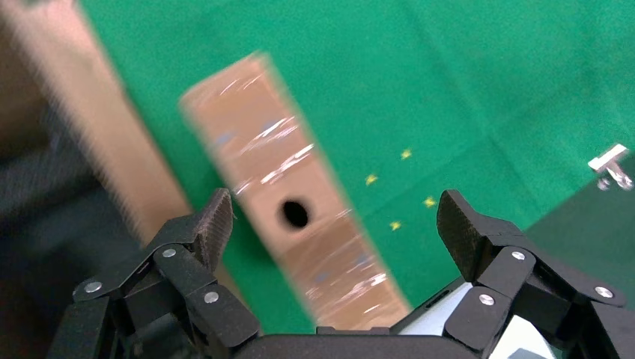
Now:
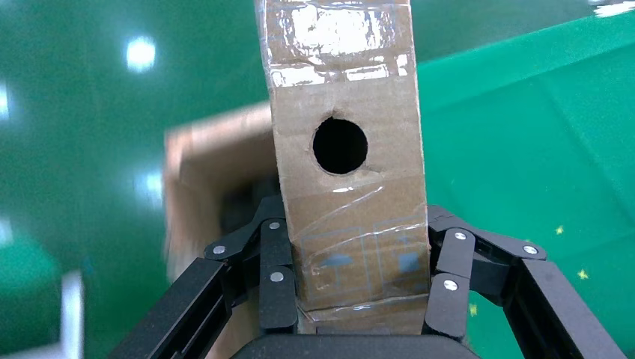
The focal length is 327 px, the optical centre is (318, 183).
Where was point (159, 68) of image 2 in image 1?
out of view
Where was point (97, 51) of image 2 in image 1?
out of view
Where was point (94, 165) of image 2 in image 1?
out of view
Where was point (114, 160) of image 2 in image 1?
out of view
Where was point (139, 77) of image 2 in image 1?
out of view
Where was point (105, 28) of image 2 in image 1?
out of view
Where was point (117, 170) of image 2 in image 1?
out of view
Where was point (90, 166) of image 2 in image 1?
out of view
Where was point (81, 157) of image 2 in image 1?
out of view
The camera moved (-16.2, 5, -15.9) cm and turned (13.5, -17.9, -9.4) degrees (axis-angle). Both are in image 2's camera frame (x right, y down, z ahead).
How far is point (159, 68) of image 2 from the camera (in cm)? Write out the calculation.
Match in image 1: out of view, so can't triangulate
Estimated depth ≈ 47.1 cm
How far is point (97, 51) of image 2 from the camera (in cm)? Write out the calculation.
Match in image 1: out of view, so can't triangulate
Estimated depth ≈ 47.9 cm
